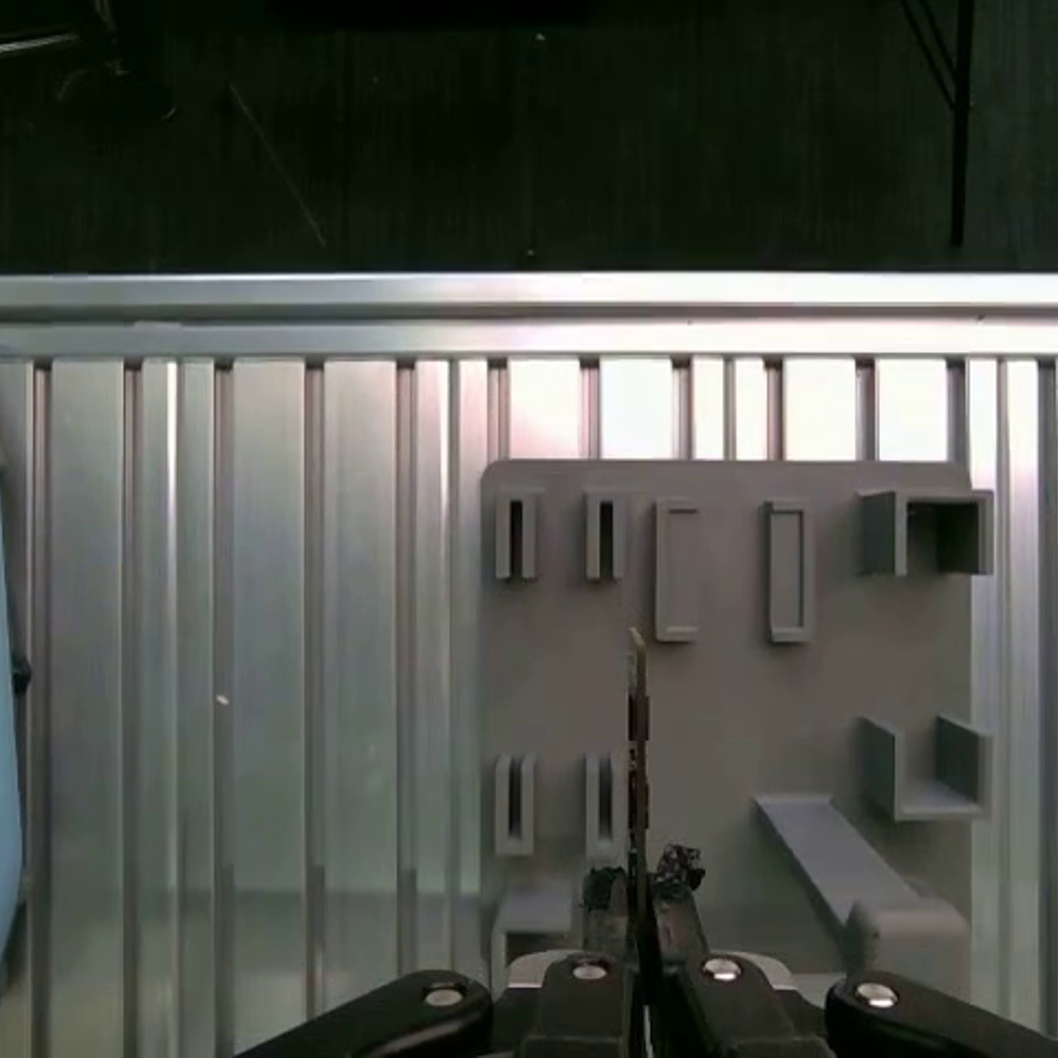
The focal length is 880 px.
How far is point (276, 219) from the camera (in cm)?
118.2
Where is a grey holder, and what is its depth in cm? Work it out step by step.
Position in the image: (794, 594)
Endpoints: (484, 722), (976, 727)
Span in the image = √((976 − 484)² + (727 − 722)²) = 492 px
Actual span ≈ 19.8 cm
Distance from the camera = focal length × actual span / span in the image = 880 × 19.8 / 492 = 35.4 cm
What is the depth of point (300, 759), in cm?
37.4
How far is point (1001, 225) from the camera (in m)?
1.176
